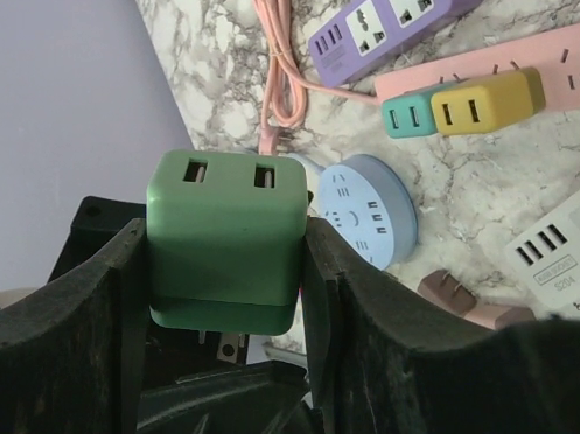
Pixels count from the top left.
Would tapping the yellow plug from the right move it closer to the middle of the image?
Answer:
yes
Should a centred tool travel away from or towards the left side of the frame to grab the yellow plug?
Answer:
away from
